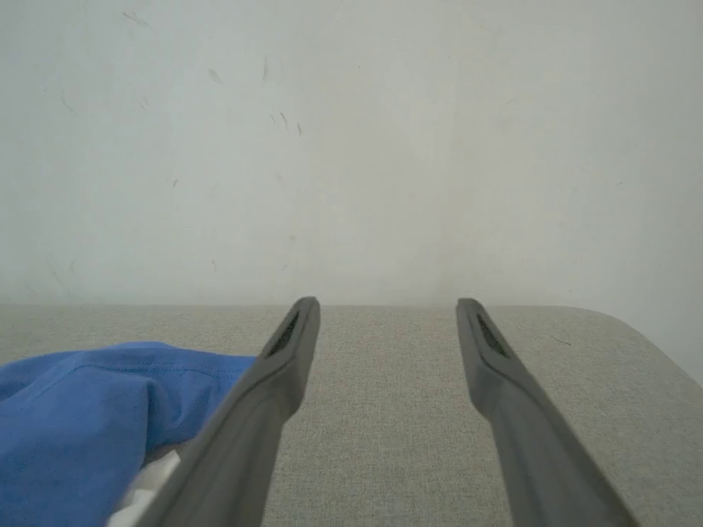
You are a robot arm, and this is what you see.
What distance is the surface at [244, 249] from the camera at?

Estimated at 55.0 cm.

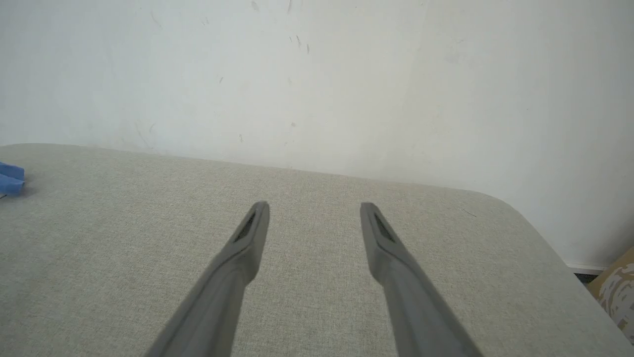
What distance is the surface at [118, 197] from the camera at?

Estimated at 33.3 cm.

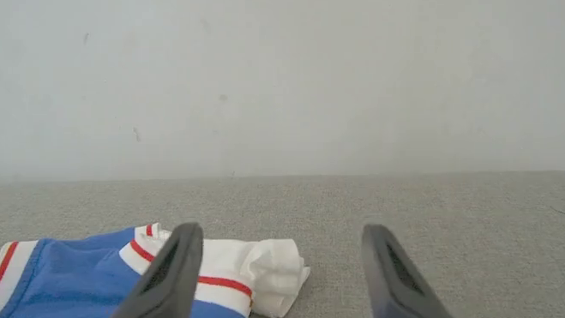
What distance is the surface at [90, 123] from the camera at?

Estimated at 55.3 cm.

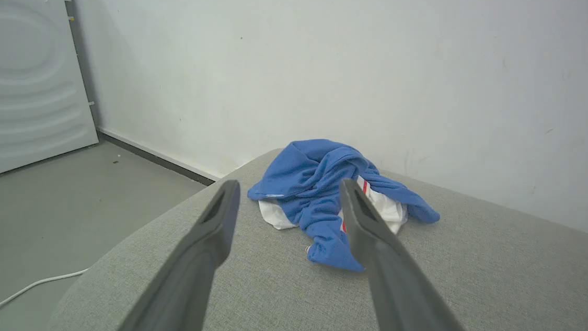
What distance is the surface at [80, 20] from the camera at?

Estimated at 107.4 cm.

